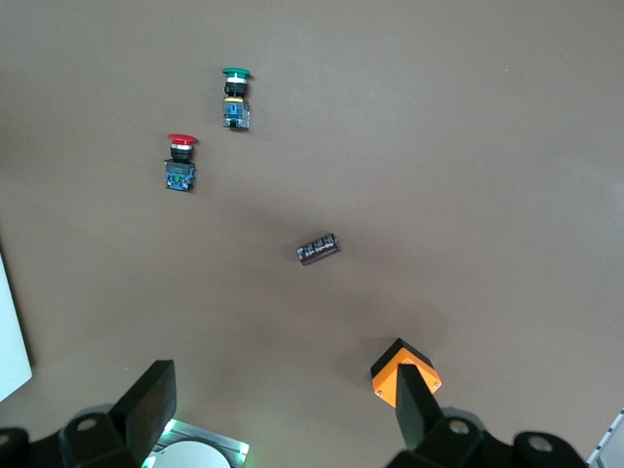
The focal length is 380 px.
Gripper needs to face the green button near <235, 97>. What's the shift across and up/down?
Answer: left 4 in; up 8 in
Give the distance from the end effector fingertips to the black component.
Answer: around 16 in
What lateral correction lines the TCP up with the red button near <180, 162>?
Answer: left 7 in
How far forward is the red button near <180, 162>, measured from the fingertips along where the gripper points?
Answer: around 15 in
What's the approach distance from the fingertips to the green button near <235, 97>?
Answer: around 15 in
